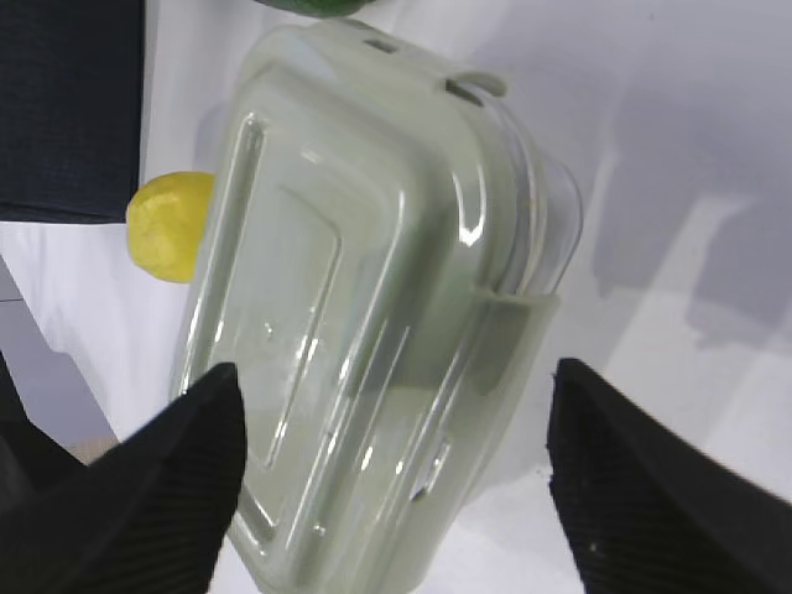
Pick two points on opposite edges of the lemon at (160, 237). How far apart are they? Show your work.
Real size ≈ 4.4 cm
Edge pixels: (152, 274), (176, 172)
Size in pixels = √((176 − 152)² + (274 − 172)²) = 105 px
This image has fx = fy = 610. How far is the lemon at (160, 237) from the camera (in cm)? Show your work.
Distance from the camera = focal length × real size / size in pixels = 610 × 4.4 / 105 = 25.6 cm
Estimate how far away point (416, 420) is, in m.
0.127
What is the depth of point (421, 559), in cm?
15.1
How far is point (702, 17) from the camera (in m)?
0.140
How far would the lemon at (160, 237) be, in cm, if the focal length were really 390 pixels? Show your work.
Distance from the camera = focal length × real size / size in pixels = 390 × 4.4 / 105 = 16.3 cm
